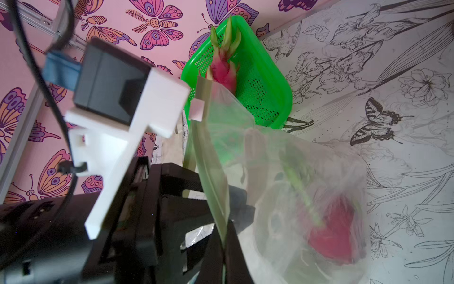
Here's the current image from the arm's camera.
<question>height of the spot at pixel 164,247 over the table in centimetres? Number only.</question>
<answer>31.7</answer>
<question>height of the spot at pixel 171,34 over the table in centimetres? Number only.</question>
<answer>14.7</answer>
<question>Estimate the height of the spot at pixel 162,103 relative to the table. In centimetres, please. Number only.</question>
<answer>34.1</answer>
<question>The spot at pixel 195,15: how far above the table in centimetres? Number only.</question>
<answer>14.5</answer>
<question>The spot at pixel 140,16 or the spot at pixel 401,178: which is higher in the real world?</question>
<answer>spot at pixel 140,16</answer>
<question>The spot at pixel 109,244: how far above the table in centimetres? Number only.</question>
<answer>34.0</answer>
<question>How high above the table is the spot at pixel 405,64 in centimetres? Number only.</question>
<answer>0.0</answer>
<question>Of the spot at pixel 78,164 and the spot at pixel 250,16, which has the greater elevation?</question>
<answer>spot at pixel 78,164</answer>
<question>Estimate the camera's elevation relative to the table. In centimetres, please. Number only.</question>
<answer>37.8</answer>
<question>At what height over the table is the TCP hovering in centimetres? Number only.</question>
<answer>29.2</answer>
